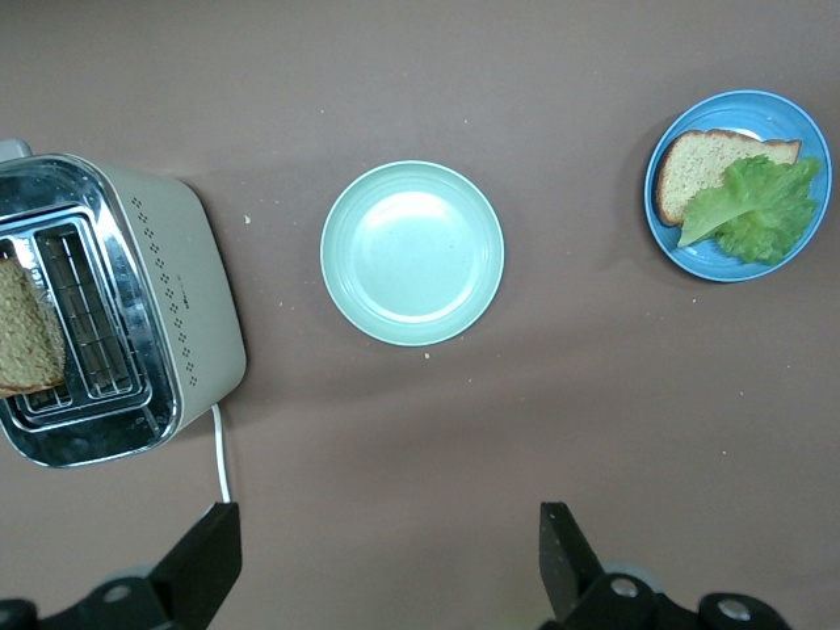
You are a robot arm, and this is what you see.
Operator: If I flick the toaster sideways toward whichever left-or-right border of the image is closest, does it go left or right?
Robot: left
Operator: From the camera's view, if a tape measure were pulled out from the gripper to reach the toaster, which way would it extend, right or left?
Robot: left
